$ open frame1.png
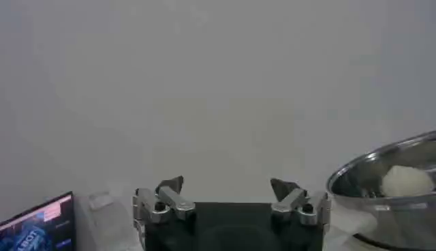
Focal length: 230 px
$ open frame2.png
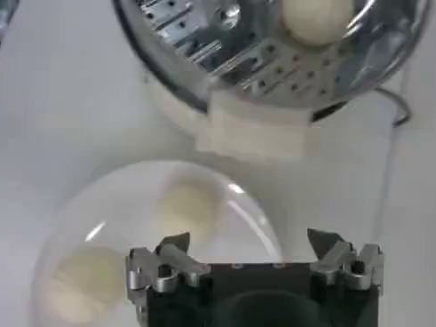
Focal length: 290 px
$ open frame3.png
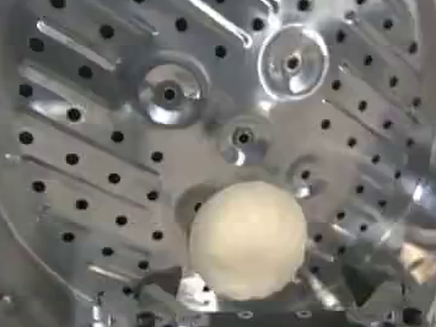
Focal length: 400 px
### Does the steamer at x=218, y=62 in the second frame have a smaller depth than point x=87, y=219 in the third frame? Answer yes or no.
no

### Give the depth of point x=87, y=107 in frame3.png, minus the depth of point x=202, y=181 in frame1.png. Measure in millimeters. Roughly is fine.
-474 mm

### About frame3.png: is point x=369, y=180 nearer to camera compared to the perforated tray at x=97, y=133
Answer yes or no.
no

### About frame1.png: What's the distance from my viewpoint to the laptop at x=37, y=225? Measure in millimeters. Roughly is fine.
726 mm

